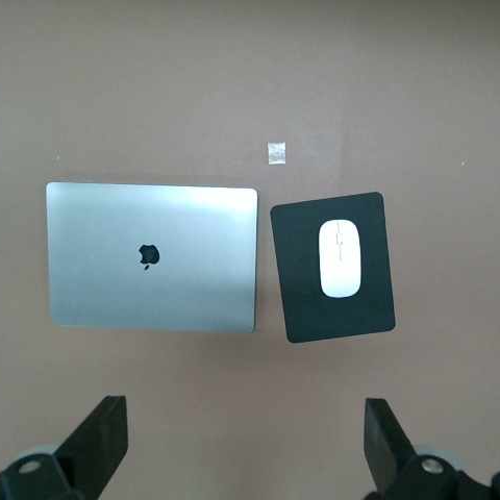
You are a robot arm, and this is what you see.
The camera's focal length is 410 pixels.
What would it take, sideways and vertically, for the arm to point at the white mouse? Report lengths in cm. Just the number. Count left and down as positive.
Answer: (-10.6, -5.3)
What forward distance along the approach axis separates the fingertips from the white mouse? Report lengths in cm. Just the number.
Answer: 42.7
